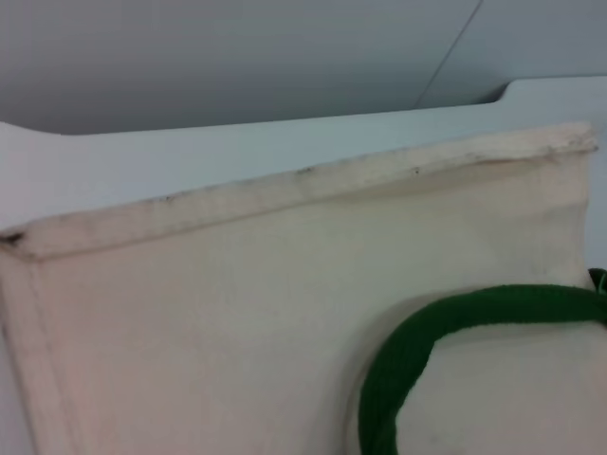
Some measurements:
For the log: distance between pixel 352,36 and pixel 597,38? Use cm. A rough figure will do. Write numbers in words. Twenty-three centimetres.
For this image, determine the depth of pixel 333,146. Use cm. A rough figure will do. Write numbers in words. Thirty-four centimetres.
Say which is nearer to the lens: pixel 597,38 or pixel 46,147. Pixel 46,147.
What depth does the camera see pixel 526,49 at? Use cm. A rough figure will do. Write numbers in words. Forty-two centimetres.
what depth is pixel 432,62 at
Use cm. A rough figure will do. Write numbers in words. Thirty-nine centimetres.
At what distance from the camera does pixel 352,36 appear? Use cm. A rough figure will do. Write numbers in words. Thirty-four centimetres.
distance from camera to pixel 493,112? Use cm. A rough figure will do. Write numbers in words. Forty-two centimetres.
